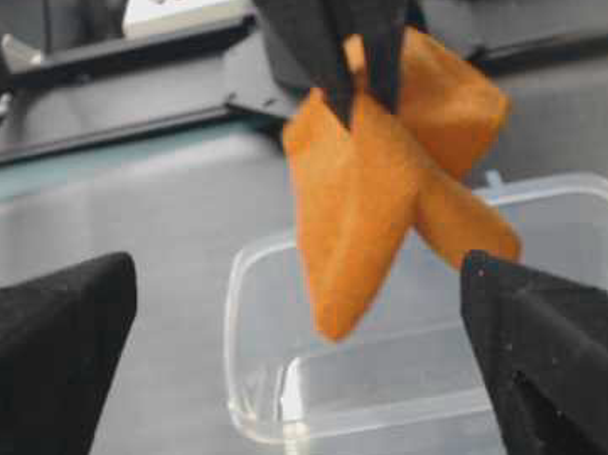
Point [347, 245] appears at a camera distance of 36.0 centimetres.
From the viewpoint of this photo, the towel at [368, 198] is 35.6 centimetres away.
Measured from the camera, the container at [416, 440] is 41.6 centimetres away.
